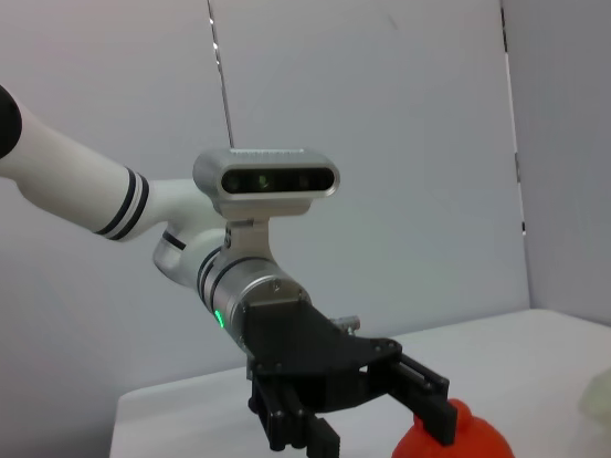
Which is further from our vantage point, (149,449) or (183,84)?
(183,84)

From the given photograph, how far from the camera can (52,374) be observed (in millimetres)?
812

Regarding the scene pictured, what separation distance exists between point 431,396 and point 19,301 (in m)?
0.580

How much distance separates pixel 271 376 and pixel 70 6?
1.931 feet

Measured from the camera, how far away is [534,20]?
0.884 metres

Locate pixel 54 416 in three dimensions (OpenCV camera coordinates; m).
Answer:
(-0.301, 0.226, 0.816)

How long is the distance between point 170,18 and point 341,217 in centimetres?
32.7

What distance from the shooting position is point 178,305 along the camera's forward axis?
849 mm

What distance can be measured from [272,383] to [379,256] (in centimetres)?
56.1

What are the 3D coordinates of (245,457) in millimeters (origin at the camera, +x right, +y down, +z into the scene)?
(-52, 199, 584)

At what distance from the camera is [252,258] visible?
49.8cm

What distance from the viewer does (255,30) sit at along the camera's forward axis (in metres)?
0.849

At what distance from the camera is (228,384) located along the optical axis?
79.8cm

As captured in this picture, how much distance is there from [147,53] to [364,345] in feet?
1.787

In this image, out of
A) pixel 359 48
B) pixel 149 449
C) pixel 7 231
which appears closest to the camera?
pixel 149 449

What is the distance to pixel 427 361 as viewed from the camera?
0.785 metres

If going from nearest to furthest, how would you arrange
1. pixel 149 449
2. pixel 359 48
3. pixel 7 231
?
1. pixel 149 449
2. pixel 7 231
3. pixel 359 48

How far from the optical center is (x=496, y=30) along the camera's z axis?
938mm

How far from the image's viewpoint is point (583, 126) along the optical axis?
32.68 inches

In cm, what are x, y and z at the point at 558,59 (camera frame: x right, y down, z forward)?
(32.1, -21.5, 85.2)

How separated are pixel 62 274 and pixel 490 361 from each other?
0.511 meters

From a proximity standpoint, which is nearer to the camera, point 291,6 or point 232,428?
point 232,428

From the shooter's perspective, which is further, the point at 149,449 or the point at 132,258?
the point at 132,258
